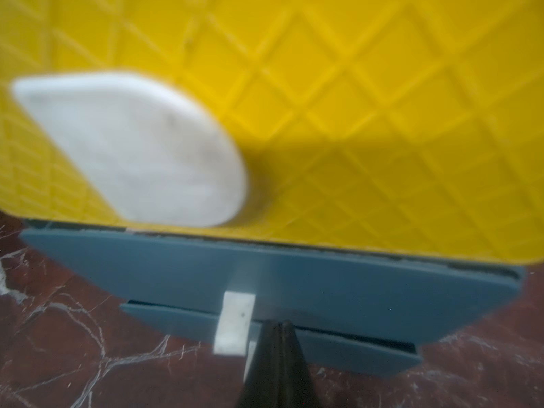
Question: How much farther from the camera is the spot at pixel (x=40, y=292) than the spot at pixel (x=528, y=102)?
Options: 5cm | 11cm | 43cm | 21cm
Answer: 21cm

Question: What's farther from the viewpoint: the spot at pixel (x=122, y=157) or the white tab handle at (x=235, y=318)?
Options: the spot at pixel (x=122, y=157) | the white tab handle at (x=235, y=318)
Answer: the white tab handle at (x=235, y=318)

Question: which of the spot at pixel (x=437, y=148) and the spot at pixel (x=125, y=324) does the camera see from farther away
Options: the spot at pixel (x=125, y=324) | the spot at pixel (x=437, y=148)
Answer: the spot at pixel (x=125, y=324)

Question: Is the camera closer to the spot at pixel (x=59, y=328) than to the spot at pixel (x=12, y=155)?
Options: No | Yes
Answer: No

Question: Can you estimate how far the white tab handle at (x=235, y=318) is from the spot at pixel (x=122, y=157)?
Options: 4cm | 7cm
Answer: 7cm

